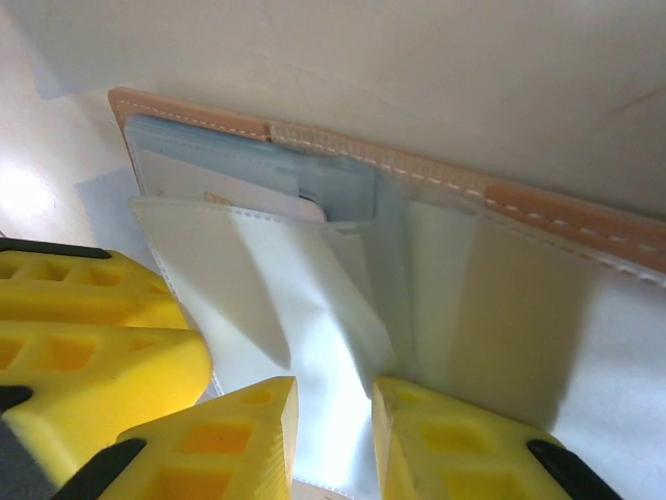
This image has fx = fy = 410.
estimated depth of the point at (103, 351)	8.8 cm
depth to the point at (310, 240)	7.4 cm
the point at (528, 436) depth estimate	6.4 cm
the point at (198, 108) distance from viewpoint	8.8 cm
